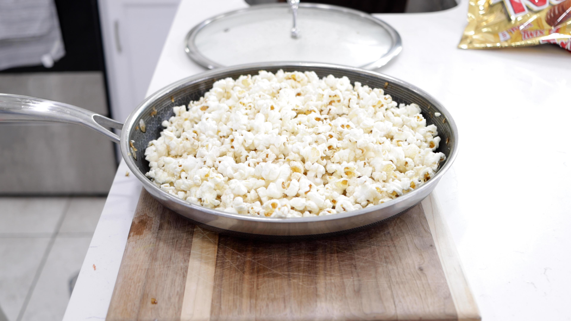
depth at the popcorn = 580 mm
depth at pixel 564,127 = 715 mm
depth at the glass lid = 841 mm
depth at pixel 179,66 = 819 mm
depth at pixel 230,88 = 673 mm
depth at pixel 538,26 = 826 mm
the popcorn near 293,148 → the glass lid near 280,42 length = 301 mm
